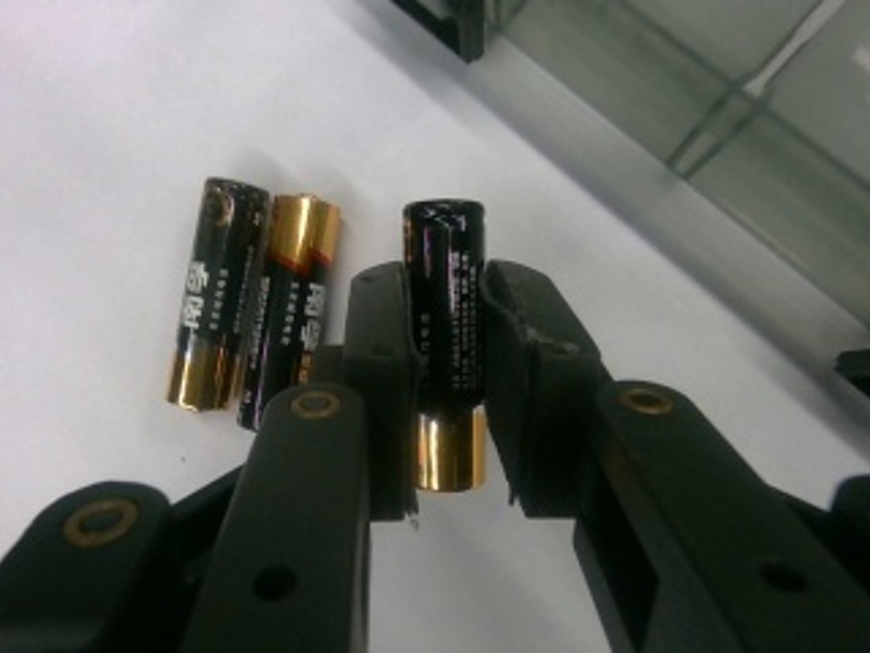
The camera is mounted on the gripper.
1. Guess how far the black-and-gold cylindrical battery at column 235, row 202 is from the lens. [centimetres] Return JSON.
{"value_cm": 12.3}
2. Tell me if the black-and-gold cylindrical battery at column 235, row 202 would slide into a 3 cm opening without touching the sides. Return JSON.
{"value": true}
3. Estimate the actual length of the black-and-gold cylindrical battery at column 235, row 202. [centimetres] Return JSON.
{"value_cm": 4.8}
